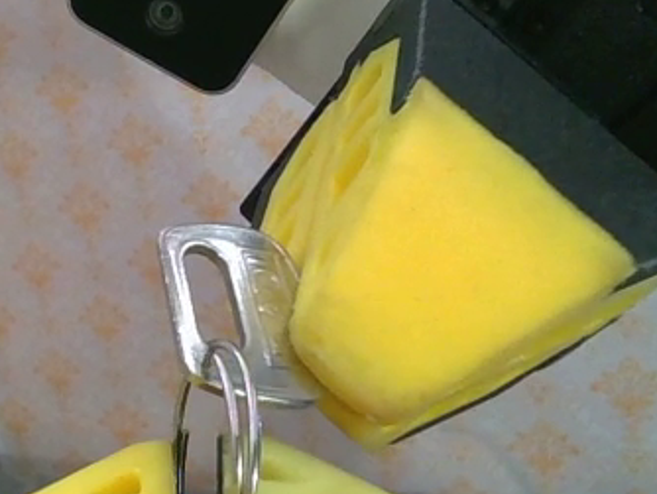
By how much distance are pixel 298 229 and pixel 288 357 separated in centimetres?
3.0

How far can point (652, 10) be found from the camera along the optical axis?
135mm

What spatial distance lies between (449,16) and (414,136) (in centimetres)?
3.4

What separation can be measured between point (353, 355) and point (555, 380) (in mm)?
667

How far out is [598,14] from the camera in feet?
0.453

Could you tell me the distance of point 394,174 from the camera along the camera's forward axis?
94 mm

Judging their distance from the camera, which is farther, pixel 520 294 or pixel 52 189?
pixel 52 189

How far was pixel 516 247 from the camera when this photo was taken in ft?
0.308

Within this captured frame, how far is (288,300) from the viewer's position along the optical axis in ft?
0.331

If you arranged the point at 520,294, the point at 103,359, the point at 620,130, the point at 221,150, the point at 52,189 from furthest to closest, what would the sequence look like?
1. the point at 103,359
2. the point at 52,189
3. the point at 221,150
4. the point at 620,130
5. the point at 520,294

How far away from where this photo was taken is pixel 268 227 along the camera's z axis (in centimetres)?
13.2

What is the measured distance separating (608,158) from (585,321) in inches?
1.13

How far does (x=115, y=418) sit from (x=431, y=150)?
2.665 feet

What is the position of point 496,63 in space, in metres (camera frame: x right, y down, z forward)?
(0.024, -0.027, 0.117)

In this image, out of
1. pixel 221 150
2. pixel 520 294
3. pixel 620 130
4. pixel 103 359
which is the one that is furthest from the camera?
pixel 103 359

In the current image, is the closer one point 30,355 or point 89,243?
point 89,243

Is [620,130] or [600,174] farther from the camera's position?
[620,130]

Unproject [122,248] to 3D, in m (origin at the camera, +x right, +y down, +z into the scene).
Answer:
(-0.210, 0.003, 0.775)

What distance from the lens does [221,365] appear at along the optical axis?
0.088 m

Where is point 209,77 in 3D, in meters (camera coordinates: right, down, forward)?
(-0.026, -0.036, 0.163)

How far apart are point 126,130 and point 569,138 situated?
0.670 meters

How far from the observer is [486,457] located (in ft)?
2.485

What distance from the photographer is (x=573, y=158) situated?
4.26 inches
